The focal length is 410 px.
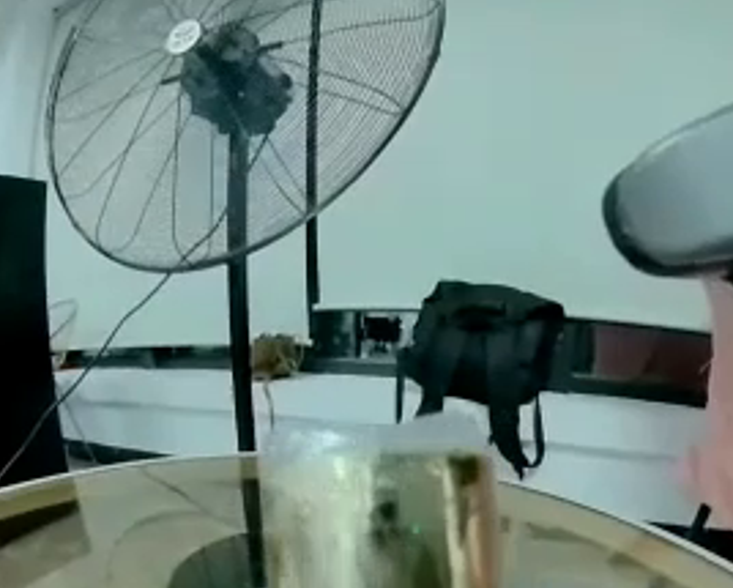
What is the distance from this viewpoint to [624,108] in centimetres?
121.5

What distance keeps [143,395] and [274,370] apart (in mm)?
609

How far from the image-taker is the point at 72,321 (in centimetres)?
203.2

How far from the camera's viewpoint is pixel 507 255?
132.3 centimetres

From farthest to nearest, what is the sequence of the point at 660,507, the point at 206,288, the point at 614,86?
1. the point at 206,288
2. the point at 614,86
3. the point at 660,507

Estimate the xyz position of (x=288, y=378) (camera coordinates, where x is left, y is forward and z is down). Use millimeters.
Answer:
(280, 1444, 290)

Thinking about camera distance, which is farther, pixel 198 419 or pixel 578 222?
pixel 198 419

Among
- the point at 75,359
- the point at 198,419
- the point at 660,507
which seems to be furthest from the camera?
the point at 75,359

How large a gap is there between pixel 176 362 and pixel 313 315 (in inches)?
29.70

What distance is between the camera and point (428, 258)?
1.416m

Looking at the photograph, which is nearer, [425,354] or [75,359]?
[425,354]

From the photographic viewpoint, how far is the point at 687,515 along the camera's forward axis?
34.23 inches

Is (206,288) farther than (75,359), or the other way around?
(75,359)

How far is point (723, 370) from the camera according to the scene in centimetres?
60.8

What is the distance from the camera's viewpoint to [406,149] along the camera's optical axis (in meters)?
1.467

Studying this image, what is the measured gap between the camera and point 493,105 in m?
1.369

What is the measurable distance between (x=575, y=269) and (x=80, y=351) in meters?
2.350

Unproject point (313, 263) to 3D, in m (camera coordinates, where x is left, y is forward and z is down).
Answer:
(0.196, 1.585, -0.114)

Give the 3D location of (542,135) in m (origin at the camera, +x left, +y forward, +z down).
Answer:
(-0.542, 1.305, -0.533)

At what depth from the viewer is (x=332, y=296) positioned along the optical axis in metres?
1.540

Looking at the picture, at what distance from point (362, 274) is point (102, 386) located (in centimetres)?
124.9

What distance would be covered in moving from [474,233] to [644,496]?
38.23 inches

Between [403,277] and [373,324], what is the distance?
21.1 centimetres
